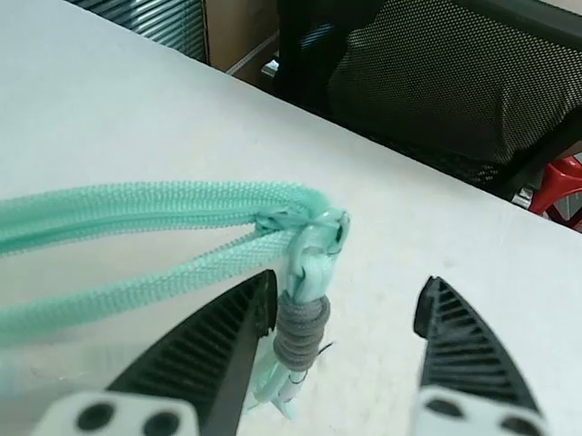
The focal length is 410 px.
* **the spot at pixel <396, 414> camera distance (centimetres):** 30.4
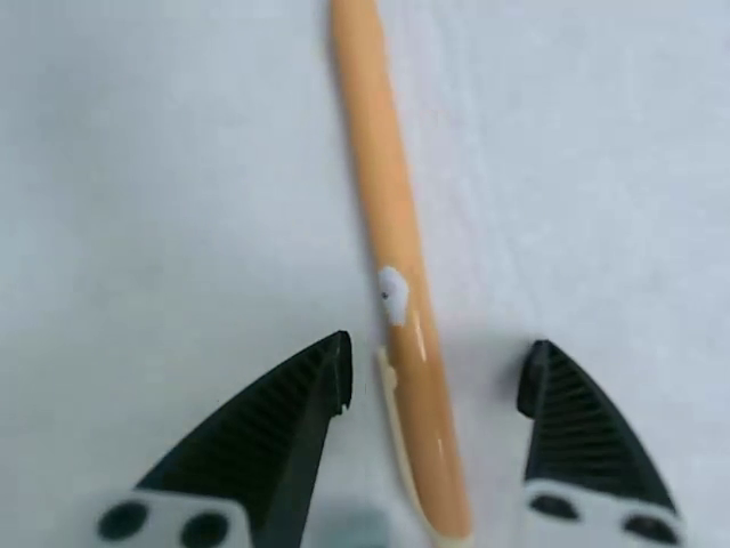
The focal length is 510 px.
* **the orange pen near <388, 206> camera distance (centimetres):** 13.2
